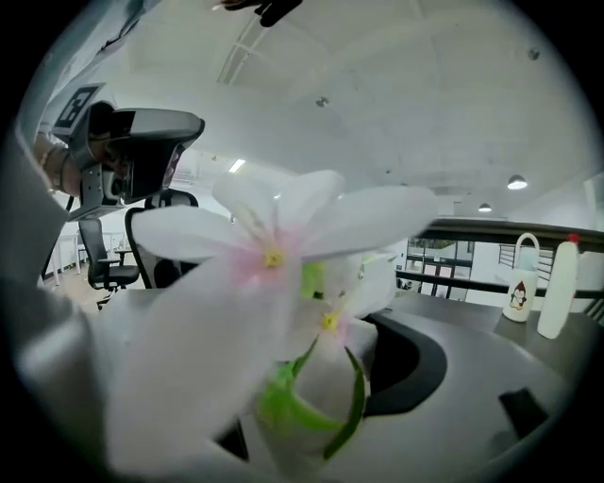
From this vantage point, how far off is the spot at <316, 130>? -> 2691 millimeters.
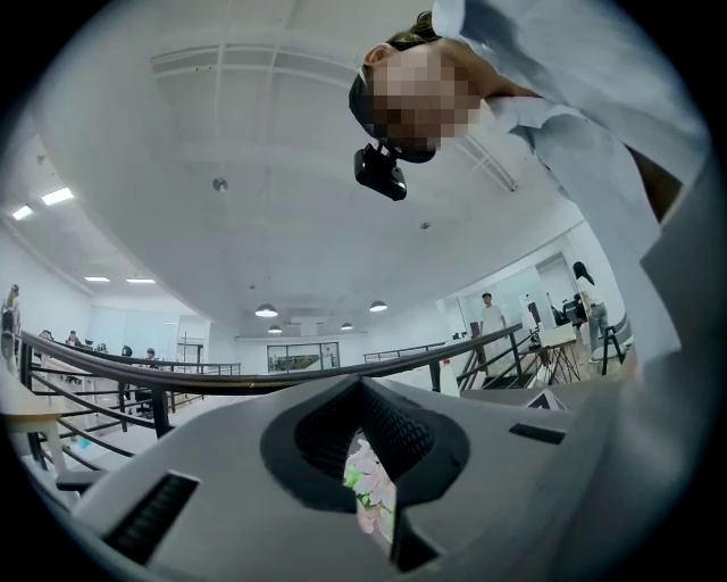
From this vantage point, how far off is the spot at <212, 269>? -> 3343 millimeters.
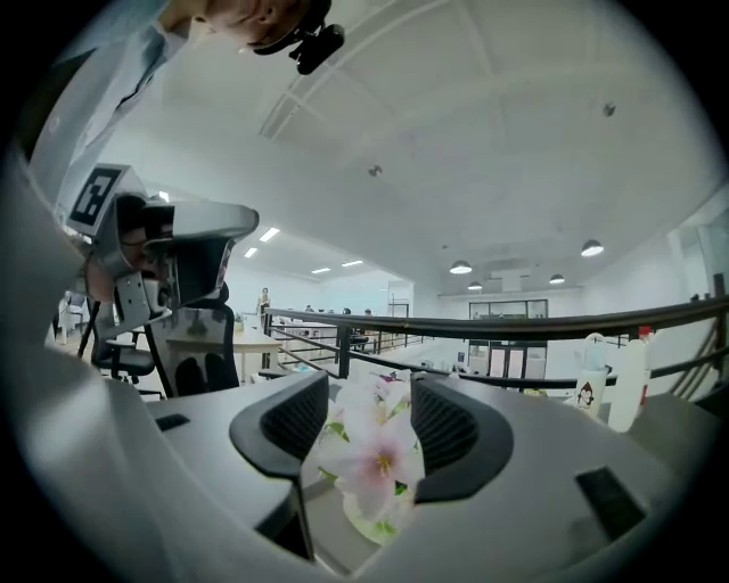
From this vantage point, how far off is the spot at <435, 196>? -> 3050 millimeters.
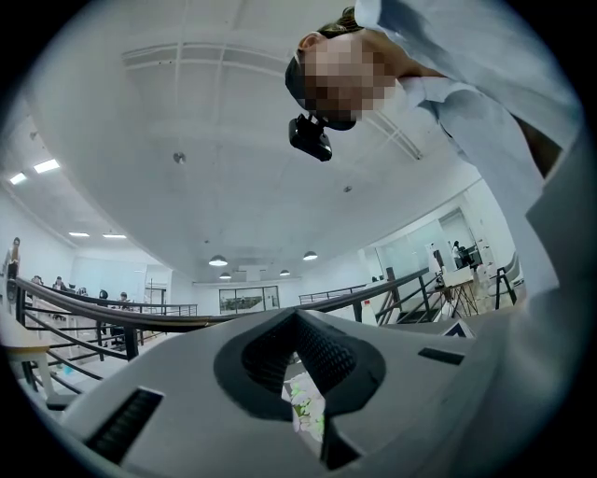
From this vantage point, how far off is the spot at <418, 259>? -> 4082 millimeters.
